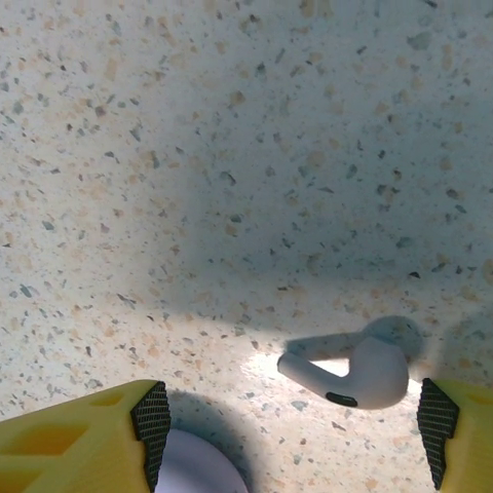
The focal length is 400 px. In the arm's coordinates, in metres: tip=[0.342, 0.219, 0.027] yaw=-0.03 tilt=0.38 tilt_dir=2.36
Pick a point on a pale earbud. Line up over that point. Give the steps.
Pale earbud: at (355, 371)
Going straight down, the gripper lands at: (306, 373)
Gap right in the picture ≈ 0.013 m
Gap up in the picture ≈ 0.002 m
Picture right, in the arm's axes = (cos(yaw), sin(yaw)) = (cos(-0.03), sin(-0.03)) = (1.000, -0.030)
Picture up, in the arm's axes = (-sin(yaw), cos(yaw)) = (0.030, 1.000)
Move = gap right * picture right + gap up * picture up = 0.013 * (1.000, -0.030) + 0.002 * (0.030, 1.000) = (0.013, 0.002) m
Target = tip + move = (0.342, 0.219) + (0.013, 0.002) = (0.355, 0.221) m
Length of the move = sqrt(0.013^2 + 0.002^2) = 0.013 m
Already lined up (within 0.02 m)? 0.013 < 0.02, so yes
